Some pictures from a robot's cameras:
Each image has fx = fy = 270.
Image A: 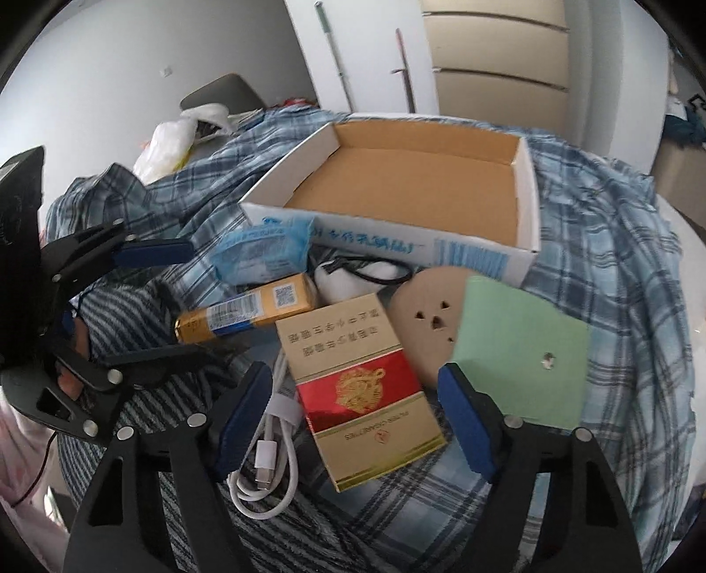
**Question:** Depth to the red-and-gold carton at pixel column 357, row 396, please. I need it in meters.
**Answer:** 0.116m

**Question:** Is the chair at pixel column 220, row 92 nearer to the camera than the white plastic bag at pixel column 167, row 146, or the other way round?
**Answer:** the white plastic bag

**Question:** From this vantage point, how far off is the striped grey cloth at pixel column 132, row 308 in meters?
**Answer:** 0.185m

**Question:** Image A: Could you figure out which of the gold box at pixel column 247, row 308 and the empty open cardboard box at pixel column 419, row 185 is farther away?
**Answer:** the empty open cardboard box

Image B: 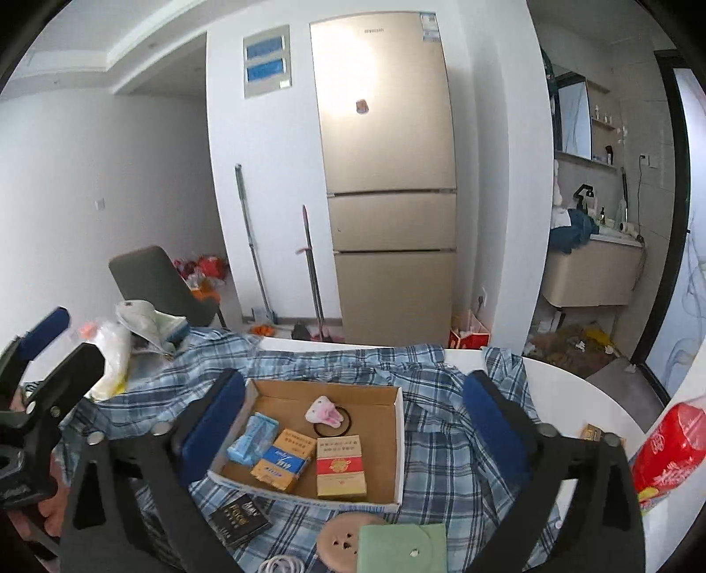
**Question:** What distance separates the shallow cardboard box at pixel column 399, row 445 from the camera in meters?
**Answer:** 0.294m

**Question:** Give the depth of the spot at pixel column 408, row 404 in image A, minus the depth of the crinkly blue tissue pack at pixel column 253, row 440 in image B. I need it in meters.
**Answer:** -0.189m

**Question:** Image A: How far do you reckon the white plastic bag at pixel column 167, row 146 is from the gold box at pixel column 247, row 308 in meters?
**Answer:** 0.432m

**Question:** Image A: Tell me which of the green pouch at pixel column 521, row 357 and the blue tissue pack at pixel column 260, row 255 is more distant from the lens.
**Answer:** the blue tissue pack

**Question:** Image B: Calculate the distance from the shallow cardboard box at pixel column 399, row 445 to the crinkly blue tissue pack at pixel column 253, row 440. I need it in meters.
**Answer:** 0.191m

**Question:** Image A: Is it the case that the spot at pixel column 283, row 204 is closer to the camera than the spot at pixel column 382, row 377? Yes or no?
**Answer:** no

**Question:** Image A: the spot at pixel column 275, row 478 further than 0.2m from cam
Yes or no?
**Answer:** no

